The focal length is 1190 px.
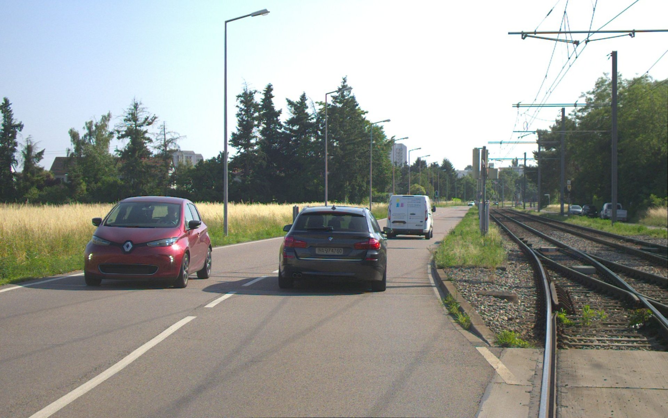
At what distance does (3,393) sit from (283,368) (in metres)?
2.64

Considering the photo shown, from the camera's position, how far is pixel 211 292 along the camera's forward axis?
1924 cm

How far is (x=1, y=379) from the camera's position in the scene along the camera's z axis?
377 inches

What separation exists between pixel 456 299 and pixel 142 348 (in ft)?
25.8

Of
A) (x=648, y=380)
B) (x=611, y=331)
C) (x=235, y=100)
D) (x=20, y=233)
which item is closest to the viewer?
(x=648, y=380)

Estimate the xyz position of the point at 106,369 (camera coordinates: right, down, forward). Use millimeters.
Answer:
(-1971, 1432, 10432)

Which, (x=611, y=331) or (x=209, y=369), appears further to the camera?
(x=611, y=331)

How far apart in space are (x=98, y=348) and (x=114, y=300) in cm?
548

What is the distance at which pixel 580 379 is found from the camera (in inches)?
409

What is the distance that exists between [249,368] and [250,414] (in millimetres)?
2266

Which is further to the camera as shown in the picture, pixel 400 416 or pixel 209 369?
pixel 209 369

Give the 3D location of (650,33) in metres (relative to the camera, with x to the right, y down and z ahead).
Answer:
(7.81, -4.17, 29.24)

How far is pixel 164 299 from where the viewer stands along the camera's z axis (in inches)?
690

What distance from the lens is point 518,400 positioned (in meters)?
9.21

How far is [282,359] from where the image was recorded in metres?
11.2

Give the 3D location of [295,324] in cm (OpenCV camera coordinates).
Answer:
(-44, 145, 1452)

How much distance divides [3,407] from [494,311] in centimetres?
989

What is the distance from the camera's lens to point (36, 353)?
37.1ft

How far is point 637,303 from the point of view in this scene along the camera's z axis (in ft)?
64.7

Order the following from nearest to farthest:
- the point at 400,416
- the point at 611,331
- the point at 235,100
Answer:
the point at 400,416, the point at 611,331, the point at 235,100

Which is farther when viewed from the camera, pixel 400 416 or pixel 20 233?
pixel 20 233

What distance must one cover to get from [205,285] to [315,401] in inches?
492

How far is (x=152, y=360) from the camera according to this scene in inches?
435
